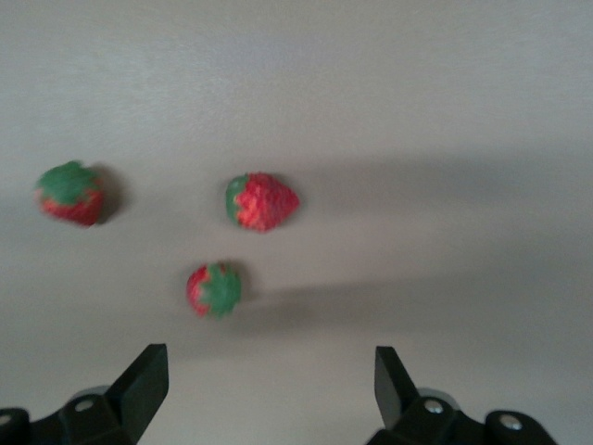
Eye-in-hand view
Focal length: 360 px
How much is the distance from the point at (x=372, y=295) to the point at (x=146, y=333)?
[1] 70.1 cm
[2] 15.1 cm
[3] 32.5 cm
2
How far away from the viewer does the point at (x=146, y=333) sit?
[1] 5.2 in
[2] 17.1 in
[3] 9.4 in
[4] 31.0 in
3
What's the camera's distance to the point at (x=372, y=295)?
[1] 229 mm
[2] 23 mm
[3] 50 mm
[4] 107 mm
1
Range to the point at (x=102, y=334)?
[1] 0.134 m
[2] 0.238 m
2
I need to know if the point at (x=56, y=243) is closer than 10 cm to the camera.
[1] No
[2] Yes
1
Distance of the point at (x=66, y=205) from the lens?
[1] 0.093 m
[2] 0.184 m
2
